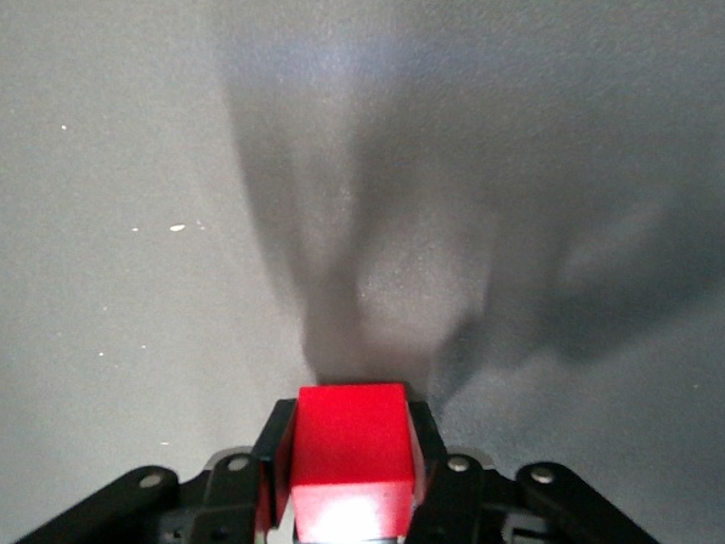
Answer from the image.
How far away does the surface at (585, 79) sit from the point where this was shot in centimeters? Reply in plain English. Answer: Estimated at 10.0 cm.
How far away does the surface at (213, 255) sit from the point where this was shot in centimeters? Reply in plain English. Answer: Estimated at 14.6 cm.
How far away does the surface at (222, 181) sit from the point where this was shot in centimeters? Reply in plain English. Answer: Estimated at 13.2 cm.
